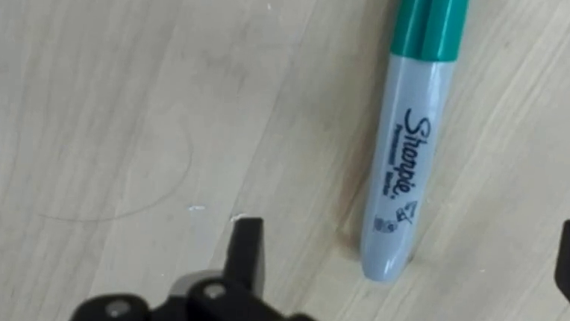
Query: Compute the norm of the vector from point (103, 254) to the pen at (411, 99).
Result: They're about 13.5 cm apart.
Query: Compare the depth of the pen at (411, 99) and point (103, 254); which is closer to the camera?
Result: The pen at (411, 99), it seems.
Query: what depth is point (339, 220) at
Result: 21.1 cm, roughly.
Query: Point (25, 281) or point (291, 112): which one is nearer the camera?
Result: That's point (291, 112).
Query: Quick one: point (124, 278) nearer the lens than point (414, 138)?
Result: nope
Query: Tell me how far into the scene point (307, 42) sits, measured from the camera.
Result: 18.7 cm, roughly.
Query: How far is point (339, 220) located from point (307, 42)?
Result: They're about 6.9 cm apart.
